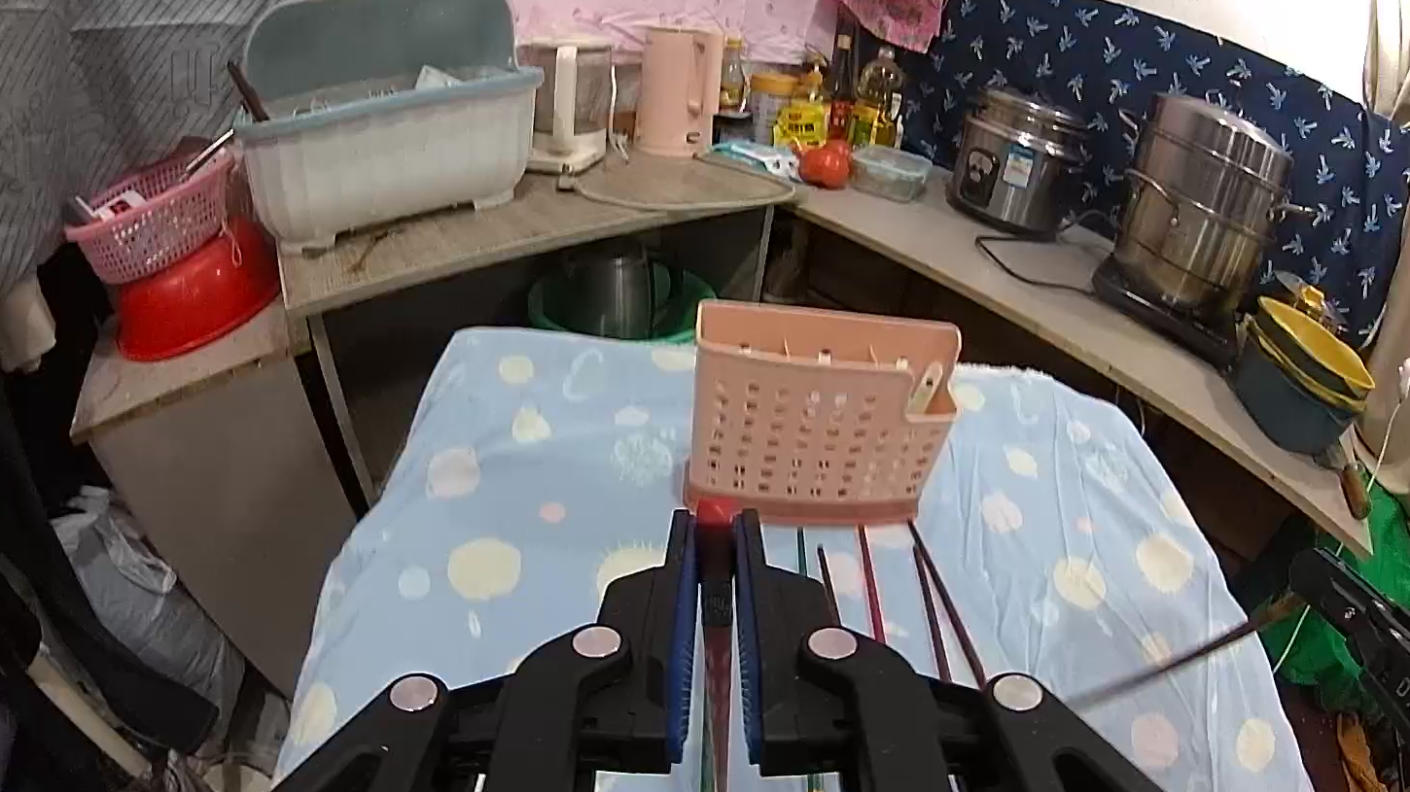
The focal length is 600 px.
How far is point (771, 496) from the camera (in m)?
0.431
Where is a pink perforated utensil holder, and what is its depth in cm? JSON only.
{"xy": [817, 435], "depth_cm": 39.7}
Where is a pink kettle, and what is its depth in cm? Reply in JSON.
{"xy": [681, 90], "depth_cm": 99.0}
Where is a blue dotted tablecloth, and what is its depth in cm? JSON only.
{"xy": [520, 518], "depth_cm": 41.6}
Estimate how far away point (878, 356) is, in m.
0.434
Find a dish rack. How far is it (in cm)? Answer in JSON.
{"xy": [384, 129], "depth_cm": 58.4}
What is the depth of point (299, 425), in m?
0.631
